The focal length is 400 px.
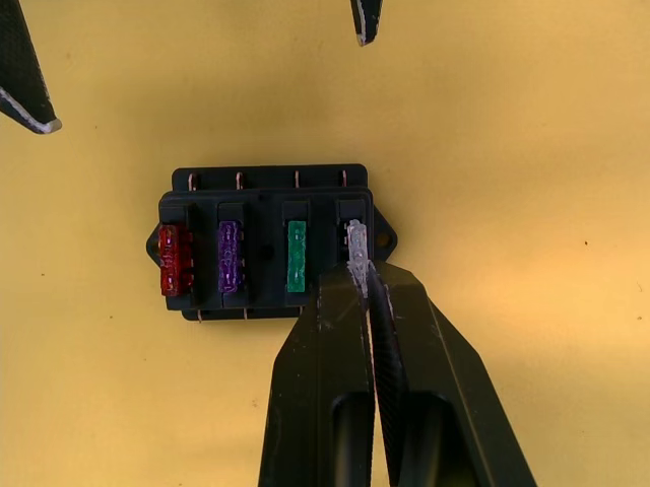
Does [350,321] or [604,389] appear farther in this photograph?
[604,389]

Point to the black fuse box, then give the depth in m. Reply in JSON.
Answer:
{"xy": [268, 244], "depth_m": 0.120}

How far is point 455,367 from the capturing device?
63 millimetres

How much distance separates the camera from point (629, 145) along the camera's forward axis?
0.131 meters

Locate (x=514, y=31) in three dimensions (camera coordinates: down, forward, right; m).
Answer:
(-0.070, 0.132, 0.063)

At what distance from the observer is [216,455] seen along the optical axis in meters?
0.137

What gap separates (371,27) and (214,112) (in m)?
0.071

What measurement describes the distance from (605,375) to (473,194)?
74 mm

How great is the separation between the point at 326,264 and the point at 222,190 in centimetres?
3.8

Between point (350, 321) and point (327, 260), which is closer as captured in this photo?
point (350, 321)

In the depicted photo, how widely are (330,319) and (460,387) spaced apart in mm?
23

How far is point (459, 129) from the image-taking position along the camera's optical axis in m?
0.134

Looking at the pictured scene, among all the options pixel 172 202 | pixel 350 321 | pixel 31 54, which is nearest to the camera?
pixel 350 321

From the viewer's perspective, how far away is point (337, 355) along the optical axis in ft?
0.206

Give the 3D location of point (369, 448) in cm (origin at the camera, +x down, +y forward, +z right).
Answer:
(3.2, 6.0, 0.7)

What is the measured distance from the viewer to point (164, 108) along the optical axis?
0.139m

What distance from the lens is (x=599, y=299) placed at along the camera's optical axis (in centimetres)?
13.2

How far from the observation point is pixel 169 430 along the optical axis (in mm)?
139
